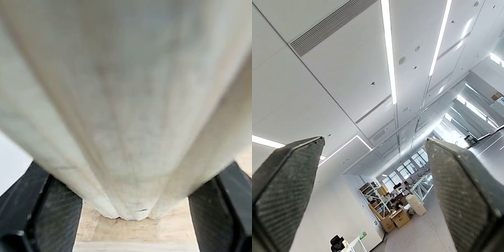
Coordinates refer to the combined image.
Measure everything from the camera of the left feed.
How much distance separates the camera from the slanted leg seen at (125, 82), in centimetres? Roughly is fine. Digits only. 4
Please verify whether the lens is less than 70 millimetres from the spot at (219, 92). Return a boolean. True
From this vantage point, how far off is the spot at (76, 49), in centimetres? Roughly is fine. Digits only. 4
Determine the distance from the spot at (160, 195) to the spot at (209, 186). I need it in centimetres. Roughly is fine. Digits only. 2
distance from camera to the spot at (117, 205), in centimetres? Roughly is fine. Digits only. 8
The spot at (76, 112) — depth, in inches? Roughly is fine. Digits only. 2
